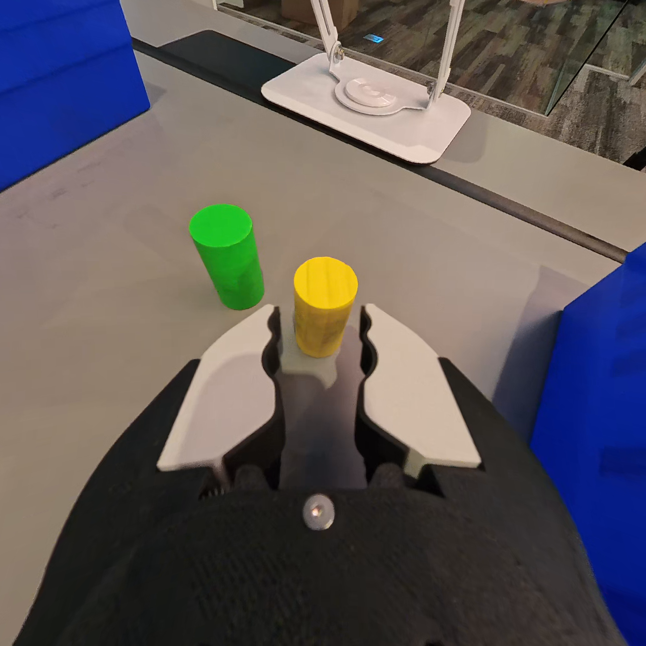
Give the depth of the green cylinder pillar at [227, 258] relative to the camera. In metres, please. 0.140 metres
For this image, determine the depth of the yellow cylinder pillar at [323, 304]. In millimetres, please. 123 millimetres
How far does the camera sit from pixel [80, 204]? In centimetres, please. 21.7 centimetres
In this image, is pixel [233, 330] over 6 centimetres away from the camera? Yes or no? yes
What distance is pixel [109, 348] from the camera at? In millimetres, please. 165 millimetres
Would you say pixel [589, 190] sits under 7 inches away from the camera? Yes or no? no
